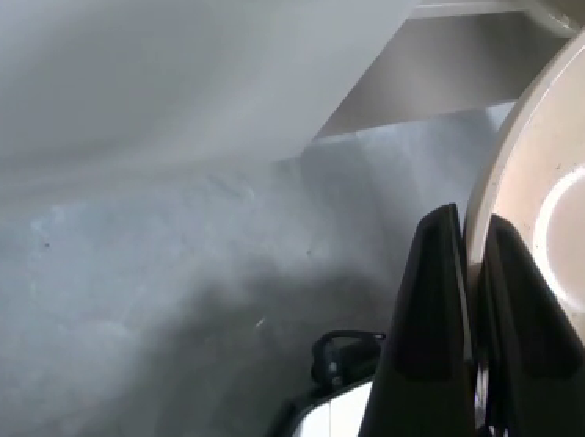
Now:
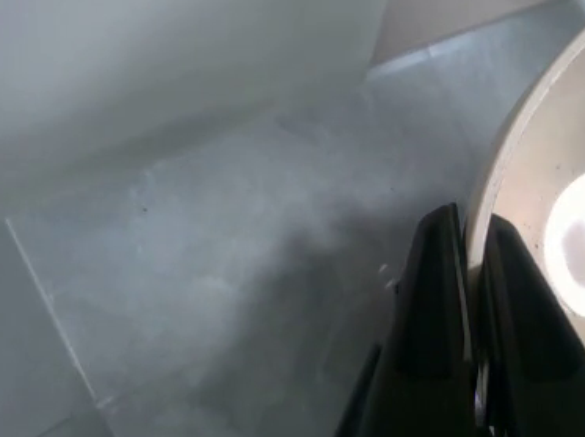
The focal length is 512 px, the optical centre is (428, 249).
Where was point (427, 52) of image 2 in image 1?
[354, 134]
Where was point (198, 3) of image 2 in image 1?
[197, 87]
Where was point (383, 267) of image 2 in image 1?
[290, 326]
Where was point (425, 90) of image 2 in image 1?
[349, 166]
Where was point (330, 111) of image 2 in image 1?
[257, 173]
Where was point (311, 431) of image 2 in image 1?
out of view
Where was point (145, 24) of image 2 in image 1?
[146, 96]
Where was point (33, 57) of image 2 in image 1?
[37, 111]
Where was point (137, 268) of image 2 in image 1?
[26, 306]
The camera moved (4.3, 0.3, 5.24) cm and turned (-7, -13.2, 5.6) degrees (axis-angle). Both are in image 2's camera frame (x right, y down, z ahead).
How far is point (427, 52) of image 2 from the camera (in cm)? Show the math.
Same point in image 1: (354, 134)
Lens distortion: small
With the camera's turn undone = (354, 134) rotated by (7, 13.2, -5.6) degrees = (458, 70)
Shift in x = 458 − 427 = 31 px
Pixels from centre = 458 − 428 = 30 px
Depth = (focal length × move right − pixels from centre × move ahead) / shift = (512 × 4.3 − 30 × 5.24) / 31 = (2201.6 − 157.2) / 31 = 2044.4 / 31 = 65.9 cm
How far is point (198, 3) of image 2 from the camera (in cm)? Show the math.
Same point in image 1: (197, 87)
Lens distortion: small
With the camera's turn undone = (197, 87) rotated by (7, 13.2, -5.6) degrees = (304, 48)
Shift in x = 304 − 198 = 106 px
Pixels from centre = 304 − 428 = -124 px
Depth = (focal length × move right − pixels from centre × move ahead) / shift = (512 × 4.3 − (-124) × 5.24) / 106 = (2201.6 − (-649.76)) / 106 = 2851.36 / 106 = 26.9 cm
